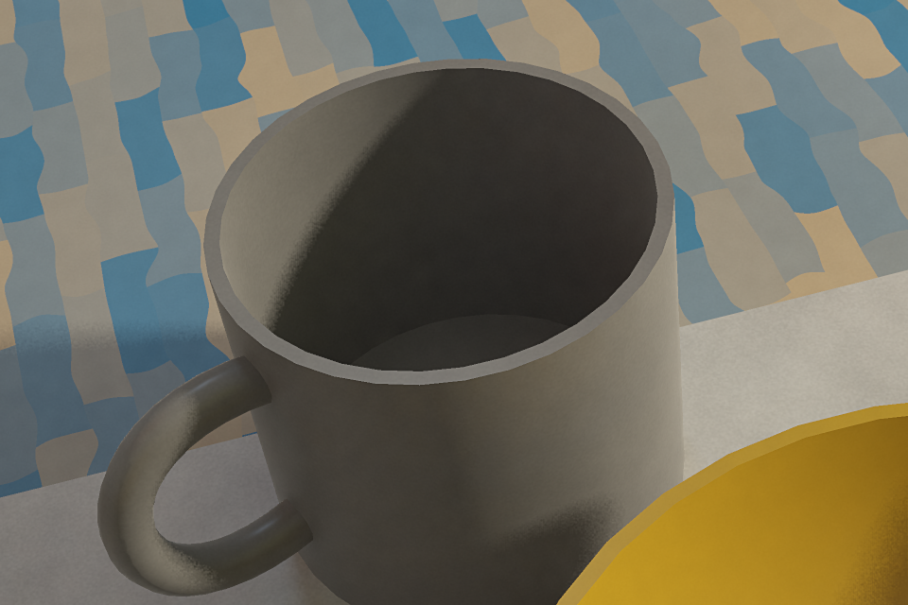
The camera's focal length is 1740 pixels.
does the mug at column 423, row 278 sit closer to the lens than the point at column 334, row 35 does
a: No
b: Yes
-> b
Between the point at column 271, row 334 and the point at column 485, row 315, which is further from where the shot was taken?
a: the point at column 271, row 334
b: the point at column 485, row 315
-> b
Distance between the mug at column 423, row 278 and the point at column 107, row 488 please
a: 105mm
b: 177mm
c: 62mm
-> a
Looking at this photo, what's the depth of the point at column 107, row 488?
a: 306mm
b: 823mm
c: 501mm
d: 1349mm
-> a
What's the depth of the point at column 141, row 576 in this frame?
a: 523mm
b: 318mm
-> b
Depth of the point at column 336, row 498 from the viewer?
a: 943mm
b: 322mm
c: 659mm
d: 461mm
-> b
